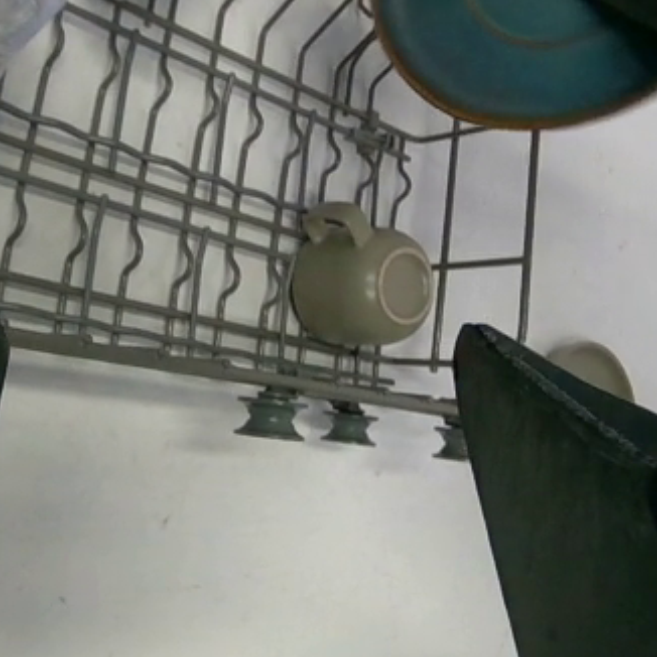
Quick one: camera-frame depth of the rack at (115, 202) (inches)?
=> 14.6
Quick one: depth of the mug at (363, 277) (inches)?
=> 15.6
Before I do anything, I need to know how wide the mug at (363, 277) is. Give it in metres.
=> 0.073
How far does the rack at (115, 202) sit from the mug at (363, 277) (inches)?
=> 5.0
